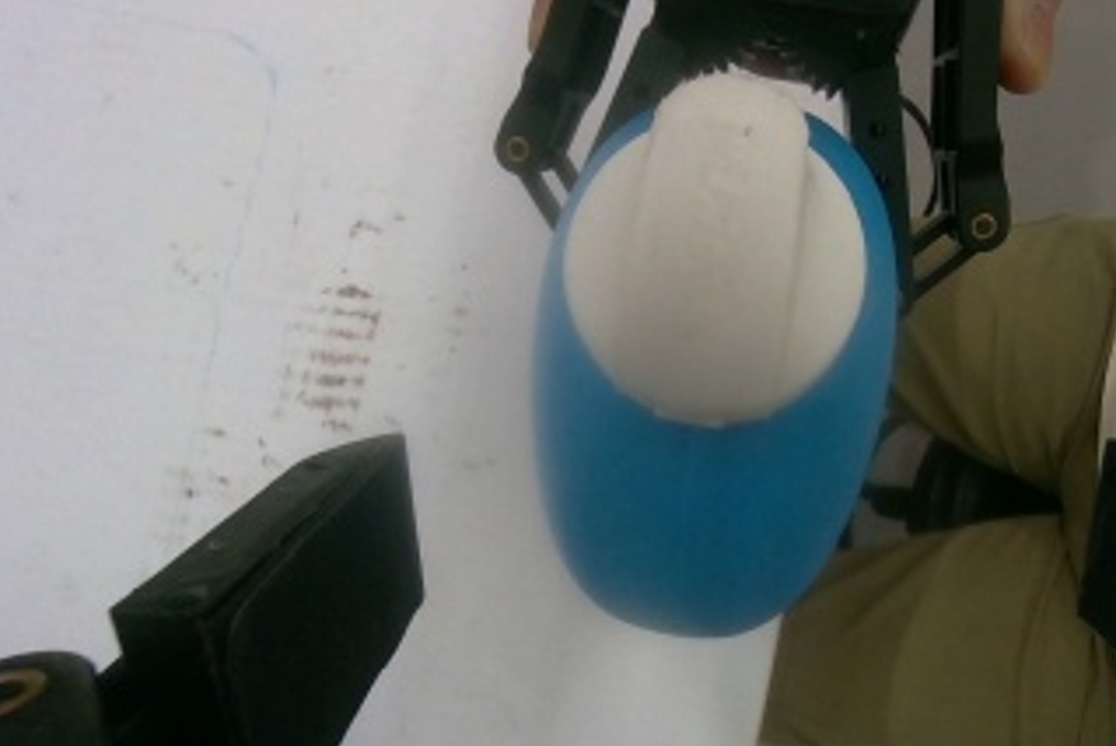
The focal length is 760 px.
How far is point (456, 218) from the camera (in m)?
0.384
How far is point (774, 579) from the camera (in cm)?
11.4
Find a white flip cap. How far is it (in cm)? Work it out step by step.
Pixel: (715, 257)
Edges: (612, 377), (818, 158)
Span in the image = √((818 − 612)² + (377 − 158)²) = 301 px
Physical span ≈ 3.2 cm
Depth = focal length × physical span / span in the image = 760 × 3.2 / 301 = 8.1 cm
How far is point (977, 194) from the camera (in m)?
0.150
